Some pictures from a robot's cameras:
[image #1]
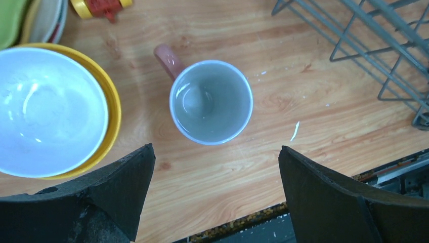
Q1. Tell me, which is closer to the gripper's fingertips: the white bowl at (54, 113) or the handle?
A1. The handle.

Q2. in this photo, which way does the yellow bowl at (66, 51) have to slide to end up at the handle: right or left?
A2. Right.

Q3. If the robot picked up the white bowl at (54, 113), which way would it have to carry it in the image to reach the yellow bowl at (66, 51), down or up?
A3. Up.

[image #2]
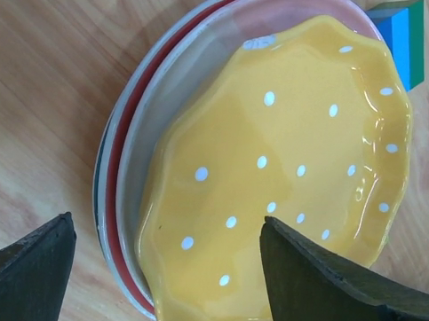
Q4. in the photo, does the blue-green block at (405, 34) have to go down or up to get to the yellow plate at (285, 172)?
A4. Down.

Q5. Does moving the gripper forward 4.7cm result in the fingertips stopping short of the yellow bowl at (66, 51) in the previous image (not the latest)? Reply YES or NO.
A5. YES.

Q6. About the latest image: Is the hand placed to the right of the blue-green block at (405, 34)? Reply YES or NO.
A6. NO.

